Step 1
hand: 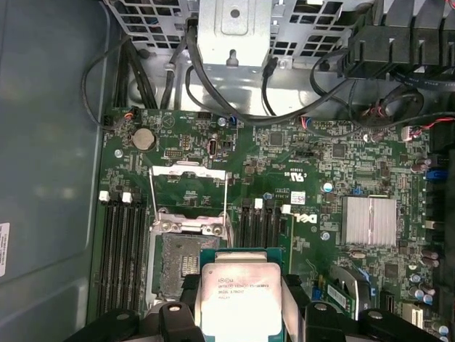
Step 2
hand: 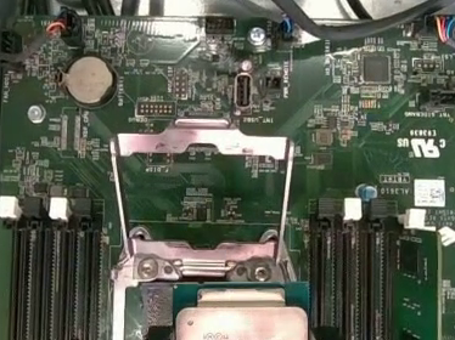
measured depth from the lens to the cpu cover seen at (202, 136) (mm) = 203
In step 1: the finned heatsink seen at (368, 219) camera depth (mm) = 251
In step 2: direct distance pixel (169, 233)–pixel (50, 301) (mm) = 57
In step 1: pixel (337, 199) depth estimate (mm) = 264
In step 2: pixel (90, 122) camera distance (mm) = 206
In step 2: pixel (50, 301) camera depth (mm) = 200
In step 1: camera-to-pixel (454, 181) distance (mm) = 231
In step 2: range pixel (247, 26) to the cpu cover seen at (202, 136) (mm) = 53
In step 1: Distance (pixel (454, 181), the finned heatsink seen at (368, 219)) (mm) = 72
